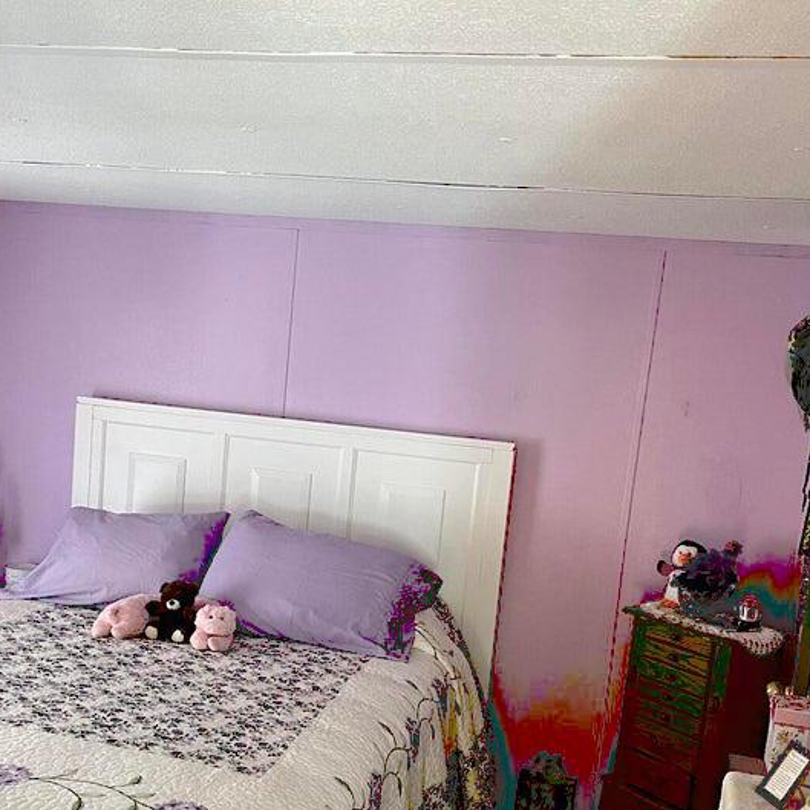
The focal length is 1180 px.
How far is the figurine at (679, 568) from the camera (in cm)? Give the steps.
Endpoints: (696, 541), (663, 603)
Real size ≈ 22.4 cm
Size in the image = √((696 - 663)² + (603 - 541)²) = 70 px
Depth = focal length · real size / size in the image = 1180 · 22.4 / 70 = 377.6 cm
